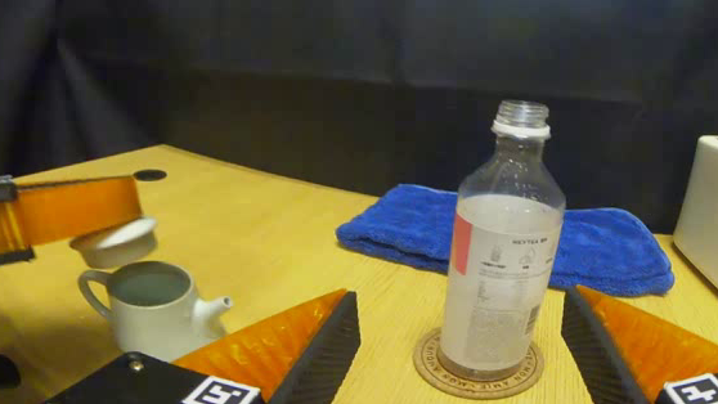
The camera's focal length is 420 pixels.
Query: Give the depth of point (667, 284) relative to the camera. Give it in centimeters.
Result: 30.6
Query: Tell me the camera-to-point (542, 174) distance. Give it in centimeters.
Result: 18.8
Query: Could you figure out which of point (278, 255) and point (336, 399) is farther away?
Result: point (278, 255)
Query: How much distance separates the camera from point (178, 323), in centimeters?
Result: 22.4
